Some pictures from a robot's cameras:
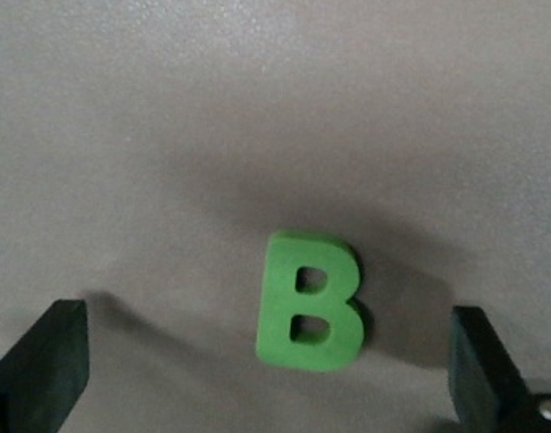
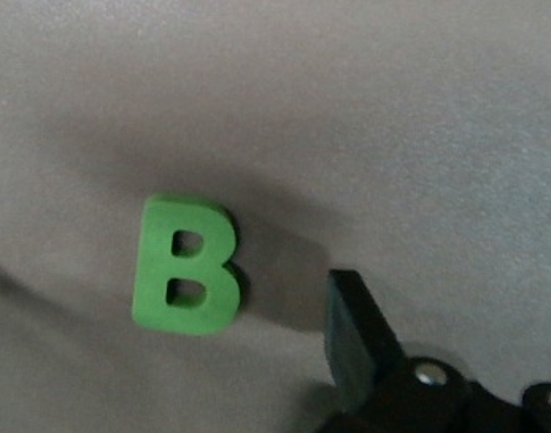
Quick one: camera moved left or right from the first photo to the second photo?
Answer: right
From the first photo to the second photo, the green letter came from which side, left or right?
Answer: right
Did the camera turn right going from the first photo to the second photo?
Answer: yes
